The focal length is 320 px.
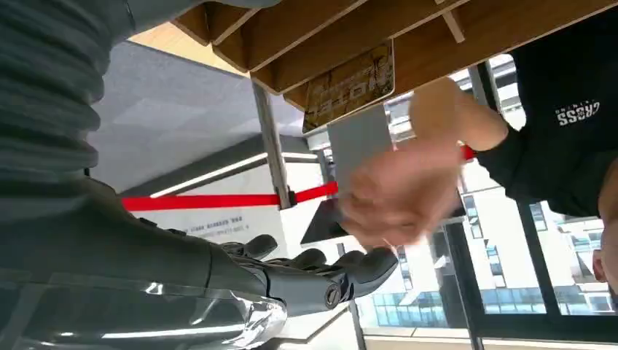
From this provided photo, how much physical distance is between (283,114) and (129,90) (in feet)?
4.47

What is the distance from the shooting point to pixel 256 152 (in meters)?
3.38

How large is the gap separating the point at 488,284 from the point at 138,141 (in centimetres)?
371.2

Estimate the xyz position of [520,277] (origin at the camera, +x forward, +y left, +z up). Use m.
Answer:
(3.116, -2.106, -0.996)

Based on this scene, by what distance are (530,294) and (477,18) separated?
364.9 centimetres

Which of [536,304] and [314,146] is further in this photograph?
[314,146]

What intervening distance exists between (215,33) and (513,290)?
3726 millimetres

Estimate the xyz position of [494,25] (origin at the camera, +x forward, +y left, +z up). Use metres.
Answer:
(0.150, -0.089, 0.073)

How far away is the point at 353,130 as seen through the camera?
3.477 feet

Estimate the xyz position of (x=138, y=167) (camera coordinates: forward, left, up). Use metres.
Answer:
(3.571, 1.952, 0.118)

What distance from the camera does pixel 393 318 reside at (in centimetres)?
395.7

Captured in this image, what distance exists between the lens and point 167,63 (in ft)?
5.78

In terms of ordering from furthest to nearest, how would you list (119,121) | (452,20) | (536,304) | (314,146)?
(314,146), (536,304), (119,121), (452,20)

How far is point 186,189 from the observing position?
3.91 meters

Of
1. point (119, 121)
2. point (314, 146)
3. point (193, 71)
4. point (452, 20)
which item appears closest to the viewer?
point (452, 20)

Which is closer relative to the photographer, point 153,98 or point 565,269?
point 153,98

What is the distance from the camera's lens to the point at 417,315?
149.92 inches

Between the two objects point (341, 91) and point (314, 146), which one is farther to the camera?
point (314, 146)

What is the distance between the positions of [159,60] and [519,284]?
365.8 centimetres

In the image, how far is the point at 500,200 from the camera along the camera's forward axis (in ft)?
10.82

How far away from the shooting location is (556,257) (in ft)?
9.35

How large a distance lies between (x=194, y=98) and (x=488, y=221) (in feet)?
10.19

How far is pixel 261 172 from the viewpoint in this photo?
11.057 feet
